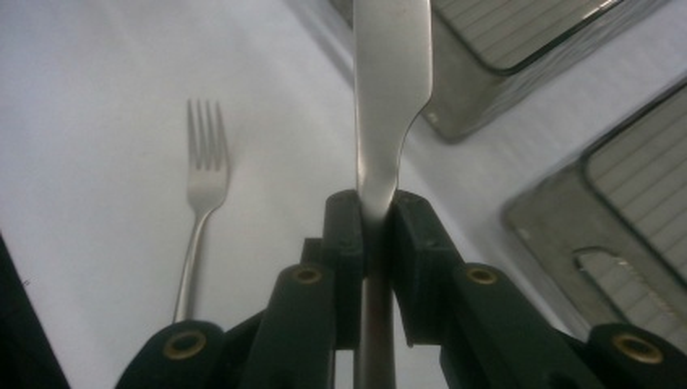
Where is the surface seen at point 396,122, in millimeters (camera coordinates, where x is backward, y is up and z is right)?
(-85, 17, 13)

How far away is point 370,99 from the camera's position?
85 mm

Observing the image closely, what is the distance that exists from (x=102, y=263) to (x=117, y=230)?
0.063ft

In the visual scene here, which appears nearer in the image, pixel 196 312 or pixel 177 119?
pixel 196 312

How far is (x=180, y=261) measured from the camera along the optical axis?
0.650 ft

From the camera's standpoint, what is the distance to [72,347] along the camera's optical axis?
0.614 feet

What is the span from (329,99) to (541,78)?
121 mm

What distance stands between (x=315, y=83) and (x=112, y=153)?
5.21 inches

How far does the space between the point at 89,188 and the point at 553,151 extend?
279 mm

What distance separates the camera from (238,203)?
0.676 ft

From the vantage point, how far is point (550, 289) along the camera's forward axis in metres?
0.19

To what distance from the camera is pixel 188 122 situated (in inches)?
8.64

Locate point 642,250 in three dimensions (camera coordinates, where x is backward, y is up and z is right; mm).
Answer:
(-122, -20, 105)

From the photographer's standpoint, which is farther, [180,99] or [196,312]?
[180,99]

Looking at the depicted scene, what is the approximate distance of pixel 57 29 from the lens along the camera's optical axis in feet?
0.78

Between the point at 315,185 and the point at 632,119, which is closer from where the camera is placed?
the point at 632,119

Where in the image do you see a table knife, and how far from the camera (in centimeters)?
(389, 98), 8.5 centimeters

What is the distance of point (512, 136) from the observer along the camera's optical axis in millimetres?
214
